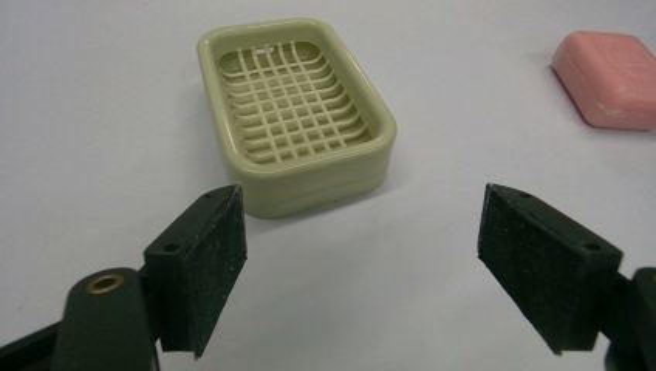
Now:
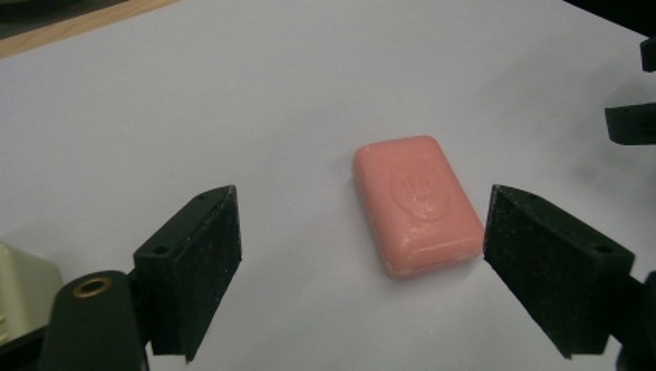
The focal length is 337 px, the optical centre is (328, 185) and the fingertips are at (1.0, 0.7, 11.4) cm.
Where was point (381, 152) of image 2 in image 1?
[593, 36]
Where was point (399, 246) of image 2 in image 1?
[616, 91]
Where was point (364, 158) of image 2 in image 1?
[578, 38]
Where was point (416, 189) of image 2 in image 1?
[629, 61]
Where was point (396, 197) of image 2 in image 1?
[611, 62]
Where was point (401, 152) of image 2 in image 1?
[610, 39]
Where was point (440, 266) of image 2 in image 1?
[643, 117]
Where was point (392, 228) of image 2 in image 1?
[607, 80]
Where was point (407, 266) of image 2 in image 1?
[619, 106]
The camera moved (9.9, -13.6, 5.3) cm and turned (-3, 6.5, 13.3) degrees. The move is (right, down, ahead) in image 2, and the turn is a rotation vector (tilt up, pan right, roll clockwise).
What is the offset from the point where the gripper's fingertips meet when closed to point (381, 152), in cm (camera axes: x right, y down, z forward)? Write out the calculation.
In image 1: (593, 36)
Lens distortion: small
Without the rotation = (593, 36) rotated by (3, -6.5, -13.3) degrees = (502, -25)
Disparity in y = -25 - 152 = -177 px
Pixels from centre = -25 - 185 = -210 px
Depth = (focal length * move down - pixels from centre * move ahead) / disparity = (337 * (-13.6) - (-210) * 5.3) / (-177) = (-4583.2 - (-1113)) / (-177) = -3470.2 / (-177) = 19.6 cm
Right of the camera = (x - centre x) * depth / focal length = (381 - 328) * 19.6 / 337 = 3.1 cm
Down from the camera = (y - centre y) * depth / focal length = (152 - 185) * 19.6 / 337 = -1.9 cm
From the fingertips = (right, down, depth) - fingertips = (3.1, -1.9, 19.6) - (1.0, 0.7, 11.4) = (2.1, -2.6, 8.2) cm
Between the fingers? no
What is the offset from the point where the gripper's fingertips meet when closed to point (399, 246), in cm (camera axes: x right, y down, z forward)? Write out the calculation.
In image 1: (616, 91)
Lens distortion: small
Without the rotation = (616, 91) rotated by (3, -6.5, -13.3) degrees = (532, 24)
Disparity in y = 24 - 246 = -222 px
Pixels from centre = 24 - 185 = -161 px
Depth = (focal length * move down - pixels from centre * move ahead) / disparity = (337 * (-13.6) - (-161) * 5.3) / (-222) = (-4583.2 - (-853.3)) / (-222) = -3729.9 / (-222) = 16.8 cm
Right of the camera = (x - centre x) * depth / focal length = (399 - 328) * 16.8 / 337 = 3.5 cm
Down from the camera = (y - centre y) * depth / focal length = (246 - 185) * 16.8 / 337 = 3.0 cm
From the fingertips = (right, down, depth) - fingertips = (3.5, 3.0, 16.8) - (1.0, 0.7, 11.4) = (2.5, 2.3, 5.4) cm
Between the fingers? no
